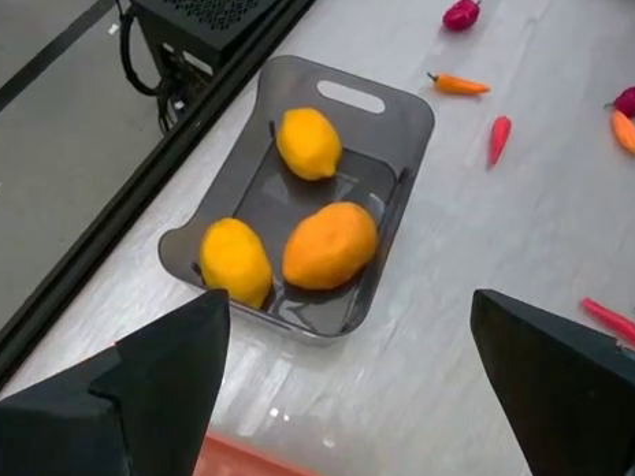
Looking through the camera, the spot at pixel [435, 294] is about 35.5 cm away.
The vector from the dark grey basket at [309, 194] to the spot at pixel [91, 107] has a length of 137.8 cm.
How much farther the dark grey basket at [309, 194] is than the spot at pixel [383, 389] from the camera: 6.2 cm.
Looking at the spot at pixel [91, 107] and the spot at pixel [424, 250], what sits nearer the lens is the spot at pixel [424, 250].
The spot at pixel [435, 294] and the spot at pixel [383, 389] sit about 8.6 cm from each other.
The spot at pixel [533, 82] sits 44.9 cm from the camera.
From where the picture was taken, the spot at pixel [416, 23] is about 47.8 cm away.
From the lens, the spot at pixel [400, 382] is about 32.7 cm away.
